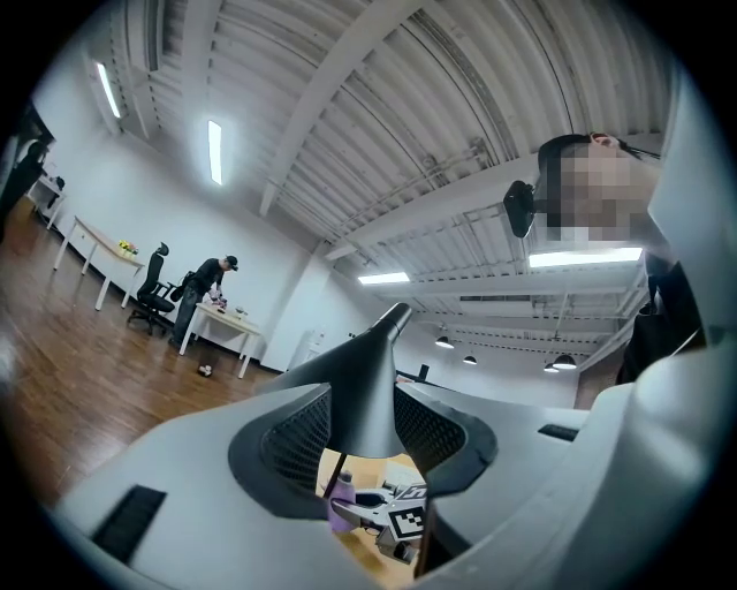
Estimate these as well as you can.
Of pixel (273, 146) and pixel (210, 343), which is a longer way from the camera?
pixel (210, 343)

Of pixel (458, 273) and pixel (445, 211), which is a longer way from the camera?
pixel (458, 273)

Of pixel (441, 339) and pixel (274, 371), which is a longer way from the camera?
pixel (441, 339)

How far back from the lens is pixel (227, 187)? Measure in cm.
245 centimetres

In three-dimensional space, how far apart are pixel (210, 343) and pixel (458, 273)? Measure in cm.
466 centimetres

